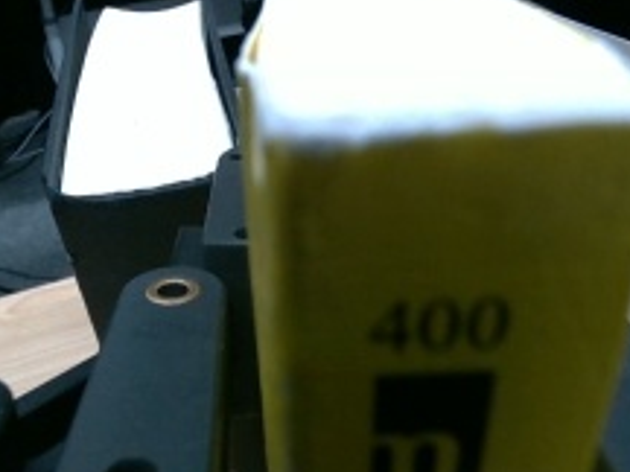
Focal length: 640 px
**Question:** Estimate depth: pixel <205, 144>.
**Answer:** 5.3 inches.

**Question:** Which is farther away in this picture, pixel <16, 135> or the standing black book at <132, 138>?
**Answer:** Pixel <16, 135>.

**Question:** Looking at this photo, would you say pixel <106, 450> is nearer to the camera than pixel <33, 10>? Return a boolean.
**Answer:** True

